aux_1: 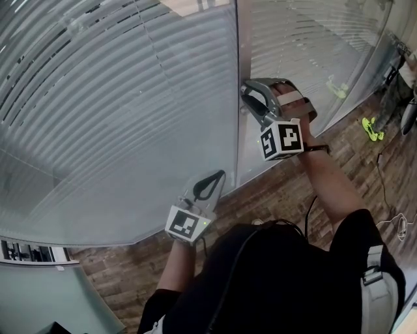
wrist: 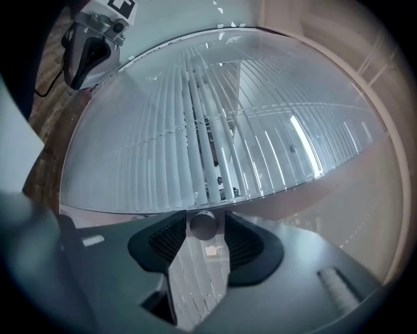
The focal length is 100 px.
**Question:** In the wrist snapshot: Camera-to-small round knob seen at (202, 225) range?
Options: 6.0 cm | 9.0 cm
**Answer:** 9.0 cm

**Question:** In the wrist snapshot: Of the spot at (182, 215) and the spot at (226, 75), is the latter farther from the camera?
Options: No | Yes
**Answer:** Yes

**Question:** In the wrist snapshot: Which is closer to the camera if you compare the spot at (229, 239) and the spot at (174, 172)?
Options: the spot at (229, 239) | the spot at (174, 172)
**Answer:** the spot at (229, 239)

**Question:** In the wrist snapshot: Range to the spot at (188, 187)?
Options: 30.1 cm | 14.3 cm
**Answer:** 14.3 cm

